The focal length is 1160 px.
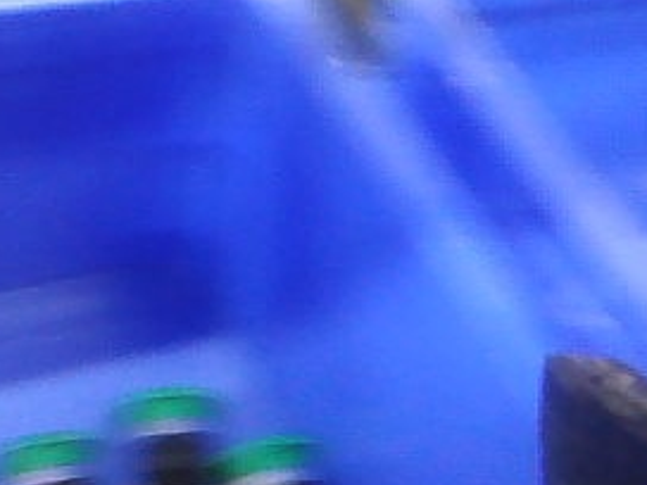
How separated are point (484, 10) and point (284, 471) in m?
0.20

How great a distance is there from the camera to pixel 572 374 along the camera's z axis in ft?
0.35

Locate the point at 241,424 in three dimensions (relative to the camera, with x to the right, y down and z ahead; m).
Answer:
(-0.033, 0.072, 0.470)

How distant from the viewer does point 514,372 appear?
333 millimetres

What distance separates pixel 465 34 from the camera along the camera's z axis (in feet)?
1.38

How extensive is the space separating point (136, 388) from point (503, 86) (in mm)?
190

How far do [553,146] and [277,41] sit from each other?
10.1 centimetres

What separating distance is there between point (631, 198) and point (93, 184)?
29.8 centimetres

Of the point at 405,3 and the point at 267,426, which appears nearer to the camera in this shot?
the point at 405,3

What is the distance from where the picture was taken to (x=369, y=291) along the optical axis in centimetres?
39.4

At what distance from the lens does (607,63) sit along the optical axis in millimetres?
534

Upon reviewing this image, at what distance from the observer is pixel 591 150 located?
585 mm

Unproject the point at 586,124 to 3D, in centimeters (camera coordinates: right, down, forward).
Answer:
(12.4, -5.6, 56.6)

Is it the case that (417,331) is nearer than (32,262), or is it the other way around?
(417,331)

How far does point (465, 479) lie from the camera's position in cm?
36.7

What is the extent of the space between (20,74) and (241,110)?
8.9 cm

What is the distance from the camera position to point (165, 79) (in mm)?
423

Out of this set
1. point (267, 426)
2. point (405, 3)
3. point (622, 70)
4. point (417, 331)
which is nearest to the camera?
point (417, 331)

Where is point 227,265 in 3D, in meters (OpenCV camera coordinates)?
(-0.041, 0.010, 0.497)

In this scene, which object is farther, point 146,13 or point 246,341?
point 246,341

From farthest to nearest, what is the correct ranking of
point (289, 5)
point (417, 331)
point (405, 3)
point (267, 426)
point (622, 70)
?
point (622, 70), point (267, 426), point (405, 3), point (289, 5), point (417, 331)

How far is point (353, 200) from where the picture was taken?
0.39 m

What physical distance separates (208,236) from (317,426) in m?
0.10
